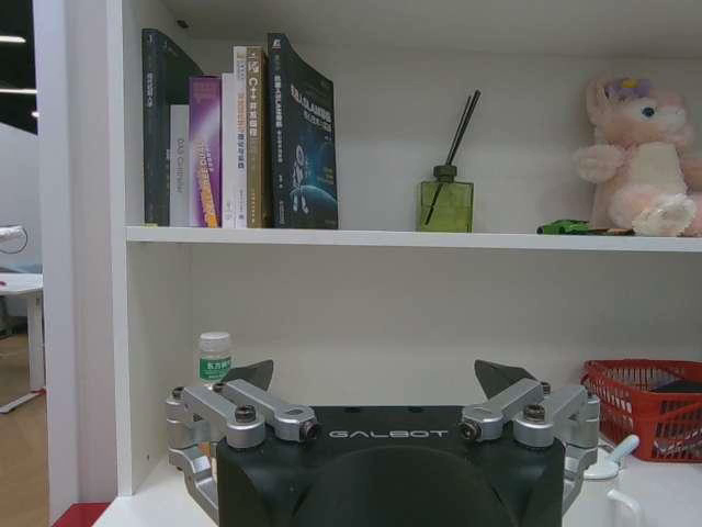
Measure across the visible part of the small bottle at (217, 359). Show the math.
Physical size ≈ 4.1 cm
Opposite edges: (199, 359), (230, 359)
Size in pixels = 230 − 199 = 31 px
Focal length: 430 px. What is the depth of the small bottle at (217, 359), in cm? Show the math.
Distance from the camera = focal length × physical size / size in pixels = 430 × 4.1 / 31 = 56.9 cm
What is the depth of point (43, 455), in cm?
203.0
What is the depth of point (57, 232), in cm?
74.8
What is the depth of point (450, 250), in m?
0.584
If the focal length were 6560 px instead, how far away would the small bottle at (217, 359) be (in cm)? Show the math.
Distance from the camera = focal length × physical size / size in pixels = 6560 × 4.1 / 31 = 867.6 cm
